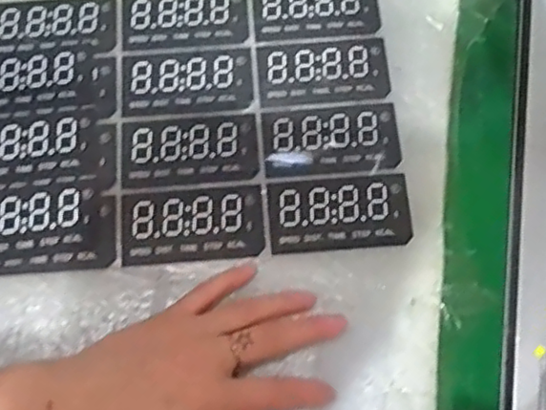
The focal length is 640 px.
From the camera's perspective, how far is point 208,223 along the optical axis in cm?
41.4

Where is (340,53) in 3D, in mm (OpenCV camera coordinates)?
(48, -108, 453)

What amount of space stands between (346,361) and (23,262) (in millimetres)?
212

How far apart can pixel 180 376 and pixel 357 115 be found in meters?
0.209

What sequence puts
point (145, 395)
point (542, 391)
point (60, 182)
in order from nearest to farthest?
point (145, 395) → point (542, 391) → point (60, 182)

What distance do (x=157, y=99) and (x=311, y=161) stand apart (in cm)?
11.7

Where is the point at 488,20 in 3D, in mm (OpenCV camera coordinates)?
(159, -136, 470)

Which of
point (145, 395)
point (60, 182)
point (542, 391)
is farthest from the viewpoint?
point (60, 182)

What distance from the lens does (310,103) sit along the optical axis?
17.35 inches

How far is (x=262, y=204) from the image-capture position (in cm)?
41.6

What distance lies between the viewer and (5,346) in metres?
0.389

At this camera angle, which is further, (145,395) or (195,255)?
(195,255)

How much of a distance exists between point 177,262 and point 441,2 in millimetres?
269

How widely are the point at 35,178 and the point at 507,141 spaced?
321 mm

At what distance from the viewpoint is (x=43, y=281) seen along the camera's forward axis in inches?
15.85

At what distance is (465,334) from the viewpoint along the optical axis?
0.393 m

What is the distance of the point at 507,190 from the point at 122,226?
25.7cm

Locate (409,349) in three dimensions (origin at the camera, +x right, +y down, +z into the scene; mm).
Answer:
(83, 88, 386)

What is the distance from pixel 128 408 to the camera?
1.121 feet

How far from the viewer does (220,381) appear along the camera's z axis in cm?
35.0

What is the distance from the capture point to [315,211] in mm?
414

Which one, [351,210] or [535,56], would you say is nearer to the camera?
[351,210]

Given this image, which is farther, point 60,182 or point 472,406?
point 60,182
